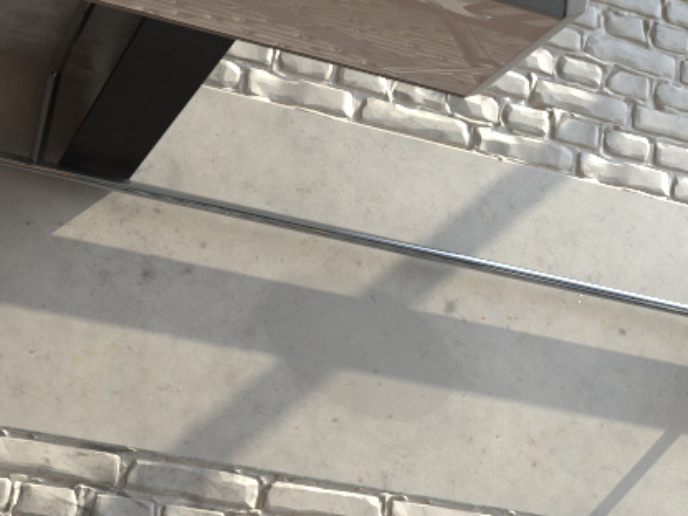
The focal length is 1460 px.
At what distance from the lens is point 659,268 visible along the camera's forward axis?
11.2 ft

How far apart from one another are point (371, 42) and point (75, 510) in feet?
7.42

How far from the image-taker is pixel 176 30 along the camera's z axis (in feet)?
7.47

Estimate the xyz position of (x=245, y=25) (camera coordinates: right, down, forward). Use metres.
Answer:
(-0.05, -0.12, 0.73)

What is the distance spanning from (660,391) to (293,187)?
965mm

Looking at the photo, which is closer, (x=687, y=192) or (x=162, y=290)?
(x=162, y=290)

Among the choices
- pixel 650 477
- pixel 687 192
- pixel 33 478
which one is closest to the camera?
pixel 33 478

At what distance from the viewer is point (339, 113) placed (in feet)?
10.6

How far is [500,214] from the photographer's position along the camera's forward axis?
10.9 ft

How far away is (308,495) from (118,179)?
0.74m

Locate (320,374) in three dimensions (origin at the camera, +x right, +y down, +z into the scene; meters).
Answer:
(-0.05, 0.24, 3.08)

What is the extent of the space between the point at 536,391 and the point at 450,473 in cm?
28

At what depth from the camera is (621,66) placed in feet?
11.5

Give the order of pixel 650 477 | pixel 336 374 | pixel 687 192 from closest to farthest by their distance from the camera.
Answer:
pixel 336 374, pixel 650 477, pixel 687 192

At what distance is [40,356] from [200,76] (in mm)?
750

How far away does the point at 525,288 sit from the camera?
329 centimetres

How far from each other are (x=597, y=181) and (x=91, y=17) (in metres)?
1.28

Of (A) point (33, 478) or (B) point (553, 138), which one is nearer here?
(A) point (33, 478)

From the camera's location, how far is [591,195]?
3.40m

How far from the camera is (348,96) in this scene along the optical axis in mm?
3250

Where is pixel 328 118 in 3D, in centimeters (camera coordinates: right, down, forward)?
(-3, -31, 322)

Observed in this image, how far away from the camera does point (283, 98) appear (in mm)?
3199
